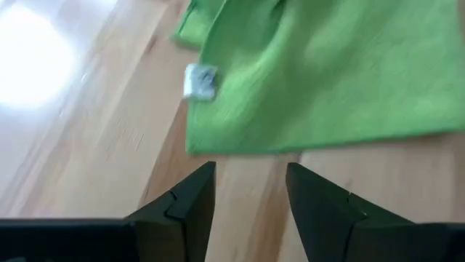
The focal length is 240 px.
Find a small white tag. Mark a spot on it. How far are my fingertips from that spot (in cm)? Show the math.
Where the fingertips would meet: at (256, 174), depth ≈ 11.0 cm
Small white tag: at (200, 81), depth ≈ 15.8 cm
Ahead = object depth − fingertip depth = 15.8 − 11.0 = 4.8 cm
Right of the fingertips ≈ -3.3 cm
Down from the fingertips ≈ -5.4 cm
Straight-line distance = √(ahead² + right² + down²) = √(4.8² + (-3.3)² + (-5.4)²) = 7.9 cm
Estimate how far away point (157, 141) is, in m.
0.15
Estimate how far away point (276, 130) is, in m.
0.15
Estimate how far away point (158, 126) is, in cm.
15.4
